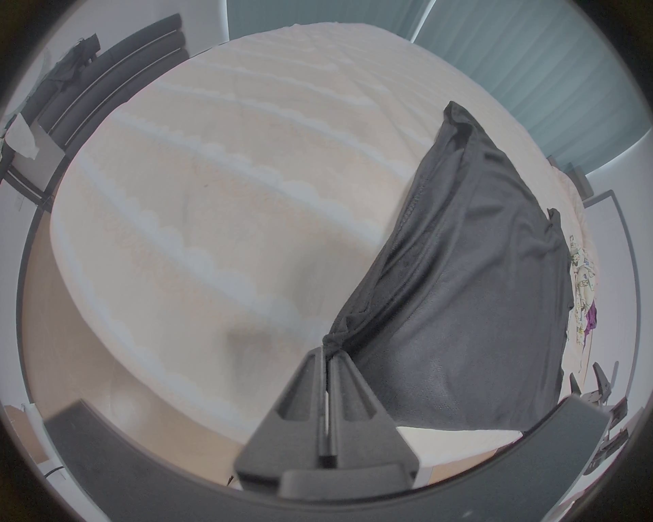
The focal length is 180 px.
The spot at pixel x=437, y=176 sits 13.9 centimetres from the camera.
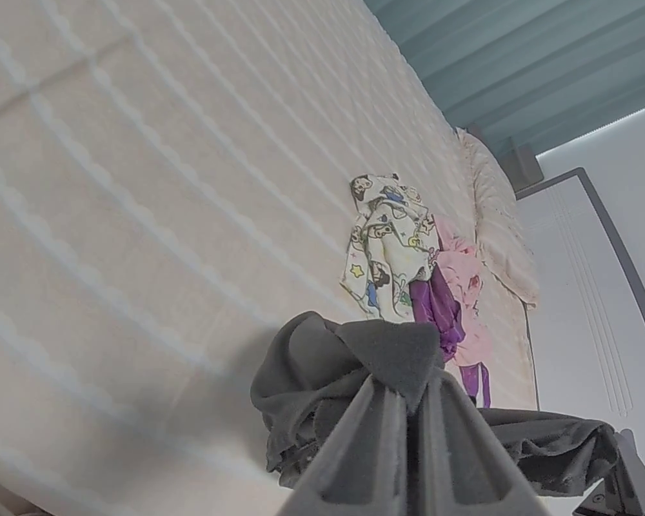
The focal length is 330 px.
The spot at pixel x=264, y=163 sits 44.9 centimetres from the camera.
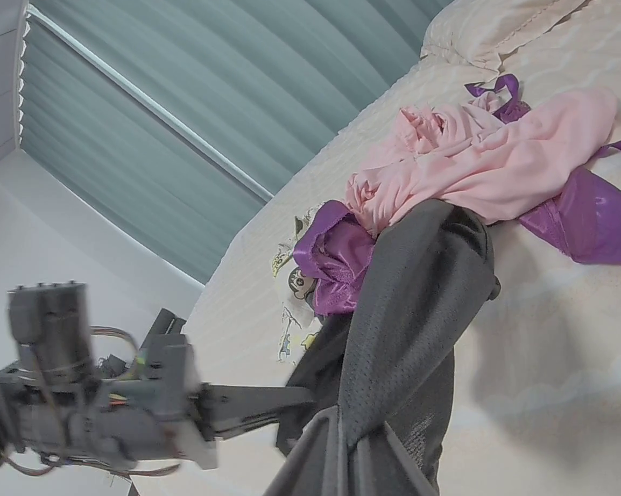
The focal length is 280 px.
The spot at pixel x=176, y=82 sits 150.7 centimetres from the camera.
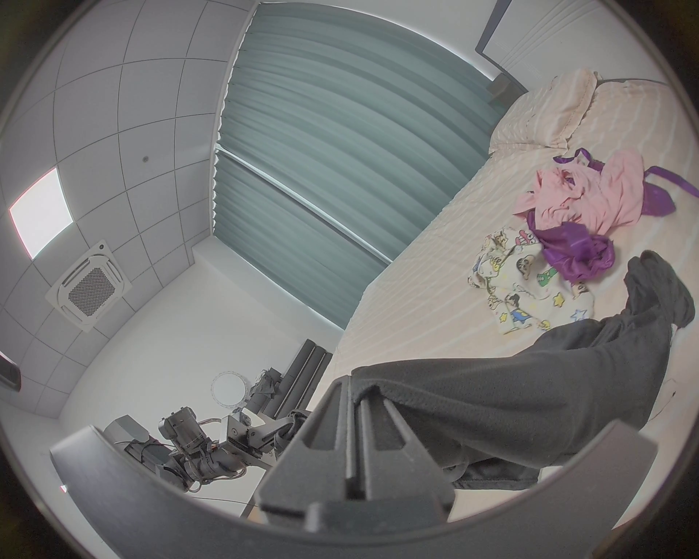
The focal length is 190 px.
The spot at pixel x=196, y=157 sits 160.3 centimetres from the camera.
